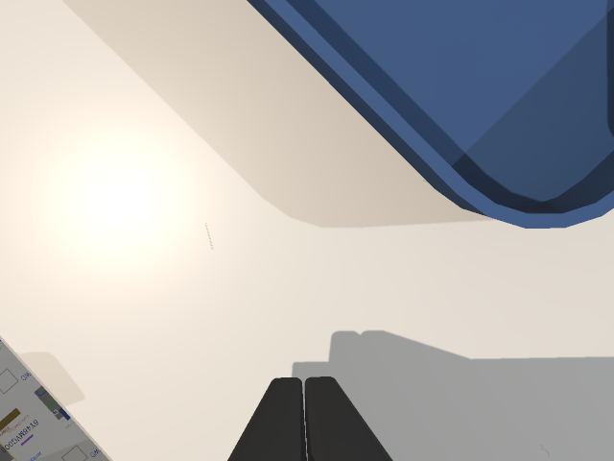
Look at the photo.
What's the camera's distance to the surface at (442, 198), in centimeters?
18.9 cm

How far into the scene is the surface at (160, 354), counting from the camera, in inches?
7.6 in

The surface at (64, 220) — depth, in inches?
7.4 in

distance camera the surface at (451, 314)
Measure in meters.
0.193 m

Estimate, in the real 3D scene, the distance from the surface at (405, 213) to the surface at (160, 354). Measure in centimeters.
8.5 cm

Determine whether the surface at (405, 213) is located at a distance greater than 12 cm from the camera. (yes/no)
Yes

